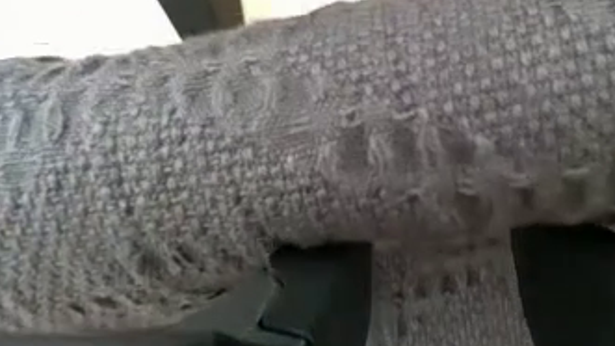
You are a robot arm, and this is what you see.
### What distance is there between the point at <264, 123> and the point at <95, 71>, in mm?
28 mm

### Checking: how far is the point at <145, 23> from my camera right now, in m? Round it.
0.20 m

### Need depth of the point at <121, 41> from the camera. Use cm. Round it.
20 cm

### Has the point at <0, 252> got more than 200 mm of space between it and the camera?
no

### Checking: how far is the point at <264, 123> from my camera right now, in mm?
74 mm

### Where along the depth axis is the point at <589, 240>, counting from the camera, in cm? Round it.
8 cm

